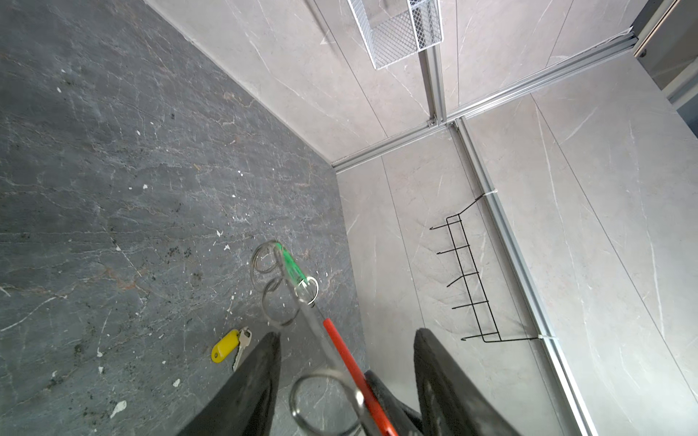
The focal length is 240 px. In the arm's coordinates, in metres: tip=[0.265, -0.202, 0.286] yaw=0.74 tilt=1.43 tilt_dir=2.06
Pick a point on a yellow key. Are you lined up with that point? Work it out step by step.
Yellow key: pixel (229, 342)
Going straight down, the gripper lands at: (18, 418)
Gap right in the picture: about 0.155 m
Gap up in the picture: about 0.096 m
Picture right, in the arm's axes = (cos(yaw), sin(yaw)) = (cos(0.74), sin(0.74)) = (0.738, 0.674)
Picture up, in the arm's axes = (-sin(yaw), cos(yaw)) = (-0.674, 0.738)
Move = gap right * picture right + gap up * picture up = 0.155 * (0.738, 0.674) + 0.096 * (-0.674, 0.738) = (0.050, 0.175) m
New position = tip + move = (0.265, -0.202) + (0.050, 0.175) = (0.315, -0.027) m
Distance to move = sqrt(0.050^2 + 0.175^2) = 0.182 m
Lined up (within 0.02 m)? 0.182 >= 0.02, so no
